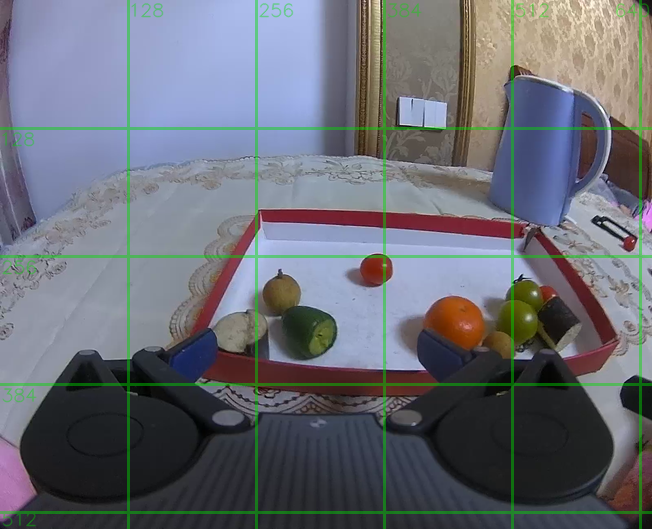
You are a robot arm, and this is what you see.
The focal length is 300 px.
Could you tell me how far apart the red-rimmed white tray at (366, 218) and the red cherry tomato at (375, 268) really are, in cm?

7.4 cm

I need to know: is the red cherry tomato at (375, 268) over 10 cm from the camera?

yes

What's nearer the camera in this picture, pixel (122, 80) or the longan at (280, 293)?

the longan at (280, 293)

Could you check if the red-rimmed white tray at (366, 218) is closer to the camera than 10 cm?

no

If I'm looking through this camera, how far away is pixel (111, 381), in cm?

6.5 cm

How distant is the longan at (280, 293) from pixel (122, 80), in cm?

92.2 cm

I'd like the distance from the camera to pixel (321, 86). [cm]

80.2 cm

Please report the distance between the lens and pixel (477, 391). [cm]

7.1 cm

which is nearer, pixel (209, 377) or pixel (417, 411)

pixel (417, 411)

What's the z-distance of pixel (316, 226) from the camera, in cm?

30.5 cm

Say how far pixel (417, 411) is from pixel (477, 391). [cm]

2.3 cm

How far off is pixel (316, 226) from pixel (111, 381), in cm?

25.5 cm

